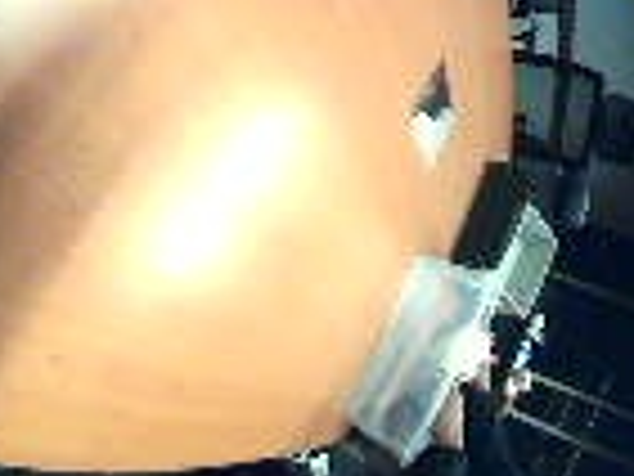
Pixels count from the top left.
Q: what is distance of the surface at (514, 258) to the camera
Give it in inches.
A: Maybe 46.6 in.
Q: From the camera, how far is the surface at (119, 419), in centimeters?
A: 26.2 cm.
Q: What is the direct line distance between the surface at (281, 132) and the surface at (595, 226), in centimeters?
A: Roughly 466.9 cm.
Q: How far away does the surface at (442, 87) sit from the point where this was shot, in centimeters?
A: About 60.1 cm.
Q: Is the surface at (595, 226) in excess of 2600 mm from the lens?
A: Yes
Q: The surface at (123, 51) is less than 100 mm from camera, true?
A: No
